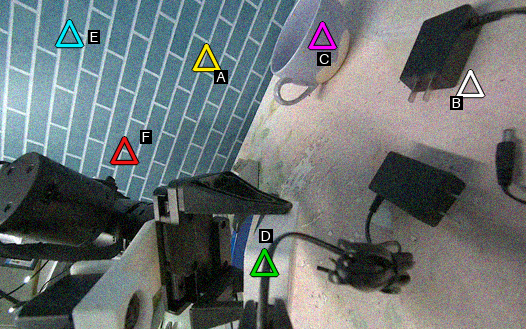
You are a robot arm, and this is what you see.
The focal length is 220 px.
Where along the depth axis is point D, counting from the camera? about 9.8 centimeters
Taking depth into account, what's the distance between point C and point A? about 40.4 centimeters
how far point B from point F about 72.5 centimeters
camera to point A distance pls about 60.7 centimeters
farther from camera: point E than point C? yep
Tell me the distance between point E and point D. about 68.1 centimeters
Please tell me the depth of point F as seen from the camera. about 63.8 centimeters
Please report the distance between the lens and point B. about 17.6 centimeters
